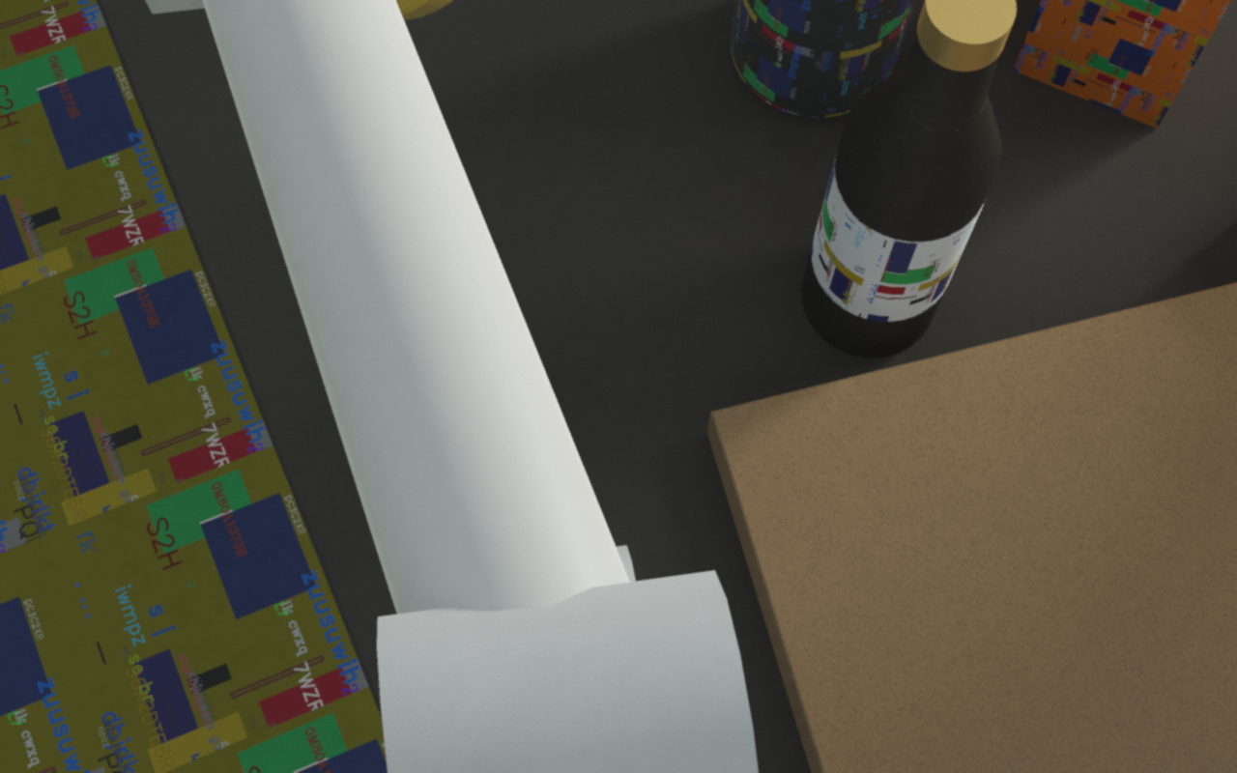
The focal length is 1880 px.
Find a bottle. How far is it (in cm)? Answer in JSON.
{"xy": [908, 184], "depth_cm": 68.5}
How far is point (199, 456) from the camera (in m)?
1.563
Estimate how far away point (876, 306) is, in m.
0.774
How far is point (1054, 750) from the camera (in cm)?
73.4
